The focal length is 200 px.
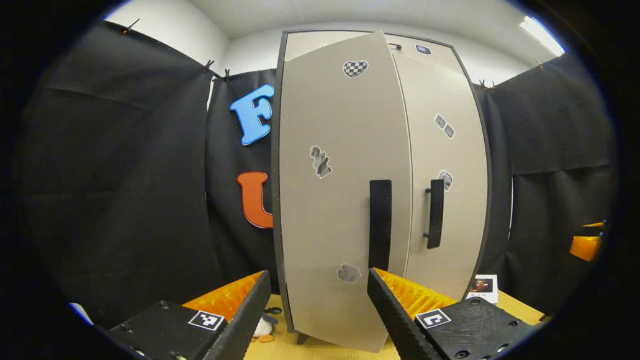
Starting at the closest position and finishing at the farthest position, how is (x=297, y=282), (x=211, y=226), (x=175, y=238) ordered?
(x=297, y=282), (x=175, y=238), (x=211, y=226)

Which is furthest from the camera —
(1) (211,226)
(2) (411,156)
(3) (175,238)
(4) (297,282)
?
(1) (211,226)

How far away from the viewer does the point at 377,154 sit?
0.307 m

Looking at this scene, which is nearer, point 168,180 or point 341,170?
point 341,170

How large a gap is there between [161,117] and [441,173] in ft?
3.332

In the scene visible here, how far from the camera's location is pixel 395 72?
283 millimetres

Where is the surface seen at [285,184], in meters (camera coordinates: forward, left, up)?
(0.388, 0.069, -0.009)

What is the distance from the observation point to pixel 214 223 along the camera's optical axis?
96.2cm

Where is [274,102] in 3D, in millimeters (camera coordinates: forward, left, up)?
(403, 100, 197)

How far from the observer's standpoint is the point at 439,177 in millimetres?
314

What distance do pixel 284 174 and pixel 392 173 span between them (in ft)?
0.673

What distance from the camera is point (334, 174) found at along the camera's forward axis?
1.141 feet

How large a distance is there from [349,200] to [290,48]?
1.503ft

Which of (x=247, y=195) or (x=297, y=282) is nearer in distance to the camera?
(x=297, y=282)

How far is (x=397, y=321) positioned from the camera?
0.238 ft

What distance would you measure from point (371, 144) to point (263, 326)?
0.738 metres

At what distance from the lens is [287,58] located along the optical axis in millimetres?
409

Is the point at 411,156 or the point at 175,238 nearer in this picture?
the point at 411,156

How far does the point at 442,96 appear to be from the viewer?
12.87 inches

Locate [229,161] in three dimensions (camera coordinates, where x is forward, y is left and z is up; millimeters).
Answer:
(984, 486, 114)

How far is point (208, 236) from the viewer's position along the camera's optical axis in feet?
2.910

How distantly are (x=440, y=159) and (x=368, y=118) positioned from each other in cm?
15.9

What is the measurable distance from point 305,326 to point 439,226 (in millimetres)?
438
